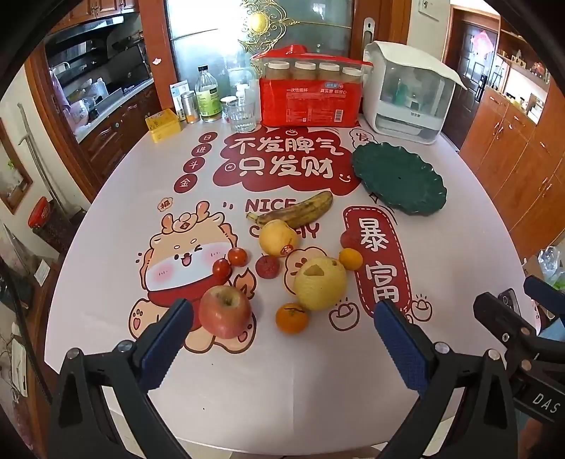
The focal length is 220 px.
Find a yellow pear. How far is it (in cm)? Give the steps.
Position in the image: (320, 282)
Endpoints: (294, 283), (346, 283)
Size in the image = 346 − 294 = 52 px
Real size ≈ 6.5 cm
Distance from the camera = focal length × real size / size in the image = 220 × 6.5 / 52 = 27.5 cm
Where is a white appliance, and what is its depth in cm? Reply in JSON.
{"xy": [409, 88], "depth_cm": 42.3}
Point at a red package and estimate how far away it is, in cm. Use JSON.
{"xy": [289, 102], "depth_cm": 49.3}
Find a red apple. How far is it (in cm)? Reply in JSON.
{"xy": [224, 311], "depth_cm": 23.3}
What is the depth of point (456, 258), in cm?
32.2
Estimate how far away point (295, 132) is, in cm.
54.9
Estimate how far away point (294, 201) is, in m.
0.398
